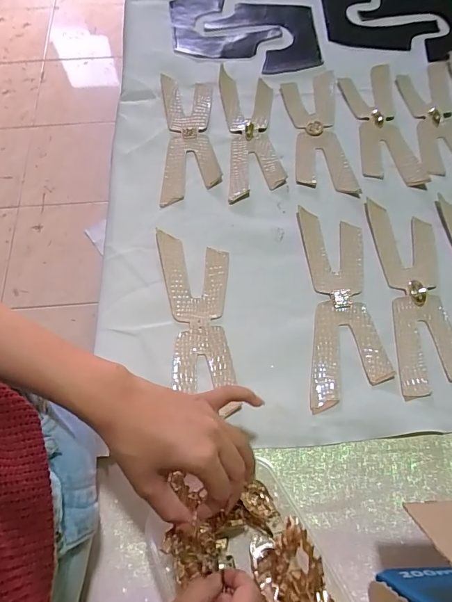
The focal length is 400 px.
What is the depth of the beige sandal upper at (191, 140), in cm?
56.7
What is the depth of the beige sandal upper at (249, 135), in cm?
56.7
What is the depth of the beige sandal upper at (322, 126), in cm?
56.0
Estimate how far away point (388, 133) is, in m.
0.560
